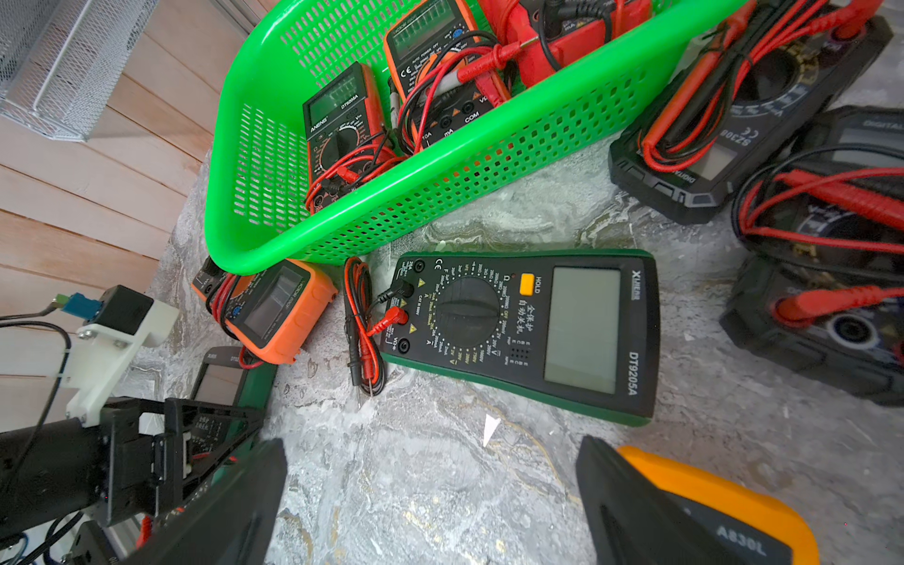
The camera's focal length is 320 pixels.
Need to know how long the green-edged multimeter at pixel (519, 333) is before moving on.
The longest side of the green-edged multimeter at pixel (519, 333) is approximately 16.3 cm.
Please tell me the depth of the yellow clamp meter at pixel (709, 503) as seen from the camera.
Looking through the camera, the yellow clamp meter at pixel (709, 503) is about 13.2 cm away.
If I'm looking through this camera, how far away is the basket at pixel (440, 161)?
From the lens, the basket at pixel (440, 161) is about 16.6 cm away.
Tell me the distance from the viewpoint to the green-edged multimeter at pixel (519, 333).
The range from the camera to the green-edged multimeter at pixel (519, 333) is 19.1 cm.
